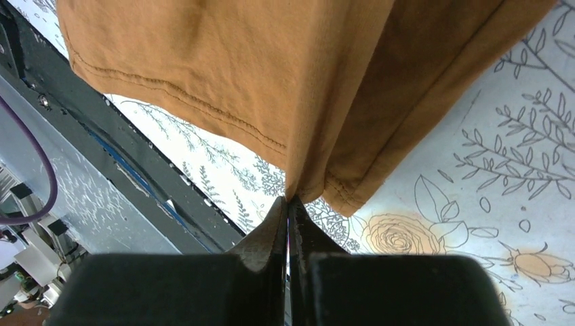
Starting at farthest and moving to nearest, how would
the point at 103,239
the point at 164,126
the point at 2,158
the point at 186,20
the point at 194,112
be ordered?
the point at 2,158
the point at 103,239
the point at 164,126
the point at 194,112
the point at 186,20

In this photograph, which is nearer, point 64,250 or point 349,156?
point 349,156

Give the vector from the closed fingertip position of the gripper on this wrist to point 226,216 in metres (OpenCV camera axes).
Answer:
(-0.049, 0.021, 0.082)

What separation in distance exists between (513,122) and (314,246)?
0.078m

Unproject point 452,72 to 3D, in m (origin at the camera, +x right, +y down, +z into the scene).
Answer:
(0.053, -0.031, 0.095)

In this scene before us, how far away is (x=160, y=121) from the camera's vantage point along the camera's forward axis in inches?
8.20

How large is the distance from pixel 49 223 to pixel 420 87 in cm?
79.3

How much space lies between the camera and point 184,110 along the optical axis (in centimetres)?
17.0

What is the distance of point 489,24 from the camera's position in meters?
0.084

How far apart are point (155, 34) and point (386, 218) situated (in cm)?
14.3

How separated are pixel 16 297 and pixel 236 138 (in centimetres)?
99.1

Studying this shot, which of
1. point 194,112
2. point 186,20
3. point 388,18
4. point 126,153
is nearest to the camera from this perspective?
point 388,18

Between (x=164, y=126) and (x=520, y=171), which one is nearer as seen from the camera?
(x=520, y=171)

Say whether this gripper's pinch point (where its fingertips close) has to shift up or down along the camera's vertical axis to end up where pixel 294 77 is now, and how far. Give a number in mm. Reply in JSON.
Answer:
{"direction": "up", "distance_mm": 57}

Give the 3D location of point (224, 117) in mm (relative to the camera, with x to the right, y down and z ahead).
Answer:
(-36, -26, 160)

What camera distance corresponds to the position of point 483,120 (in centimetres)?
10.1

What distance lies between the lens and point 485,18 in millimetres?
84

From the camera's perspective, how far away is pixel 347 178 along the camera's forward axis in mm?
142

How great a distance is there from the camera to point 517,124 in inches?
3.79

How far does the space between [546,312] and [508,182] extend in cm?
7.0

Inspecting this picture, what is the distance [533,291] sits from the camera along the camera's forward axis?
0.126 metres

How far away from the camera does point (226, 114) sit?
159 mm

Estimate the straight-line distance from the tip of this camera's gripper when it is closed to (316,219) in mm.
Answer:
34

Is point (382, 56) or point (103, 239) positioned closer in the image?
point (382, 56)

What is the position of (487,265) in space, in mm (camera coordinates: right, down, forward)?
(89, 45, 131)

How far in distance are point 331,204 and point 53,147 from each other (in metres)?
0.381

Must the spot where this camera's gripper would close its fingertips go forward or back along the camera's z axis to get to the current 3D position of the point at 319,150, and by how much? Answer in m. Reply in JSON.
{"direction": "back", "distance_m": 0.025}
